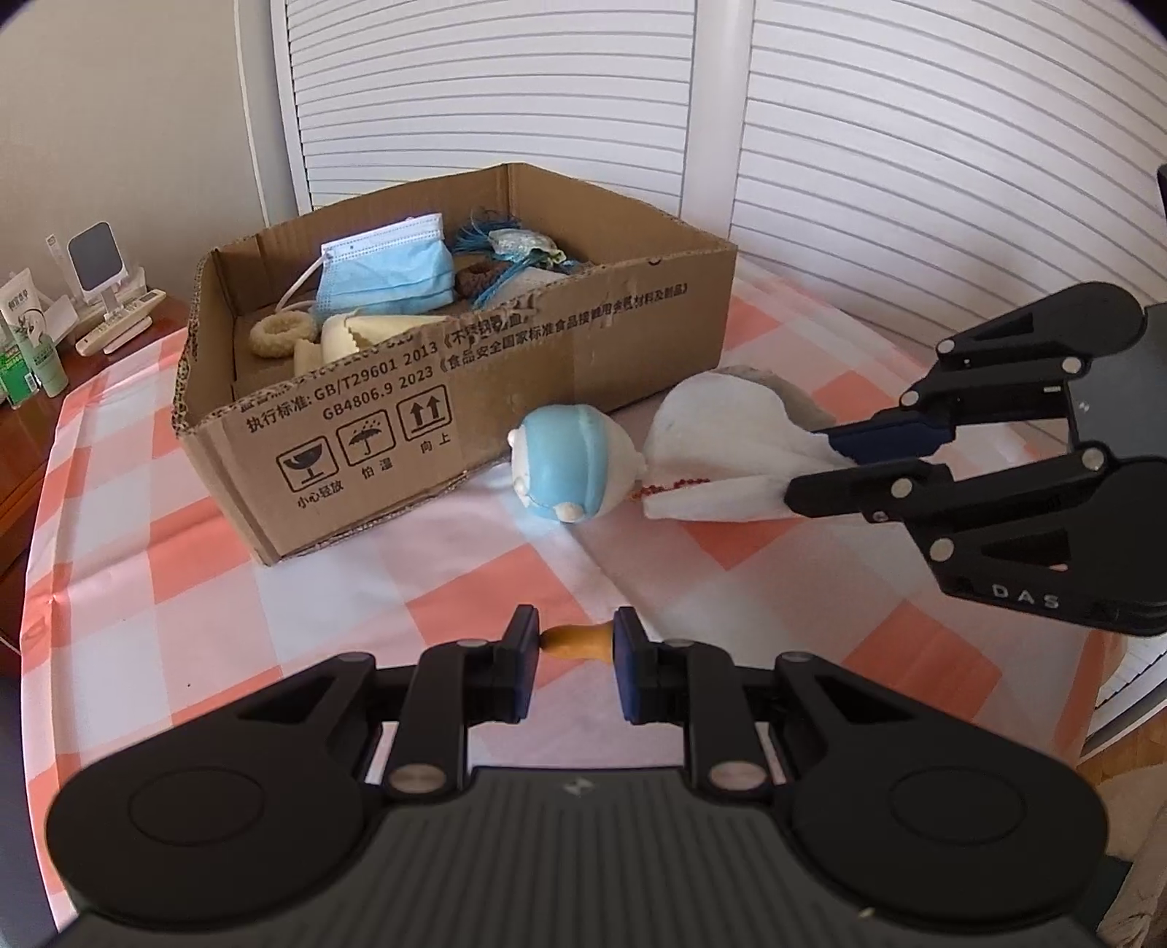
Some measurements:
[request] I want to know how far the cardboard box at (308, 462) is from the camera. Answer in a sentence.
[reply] The depth at the cardboard box at (308, 462) is 7.1 in.
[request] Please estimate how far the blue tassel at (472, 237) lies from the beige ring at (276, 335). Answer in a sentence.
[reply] The distance separating the blue tassel at (472, 237) and the beige ring at (276, 335) is roughly 7.0 in.
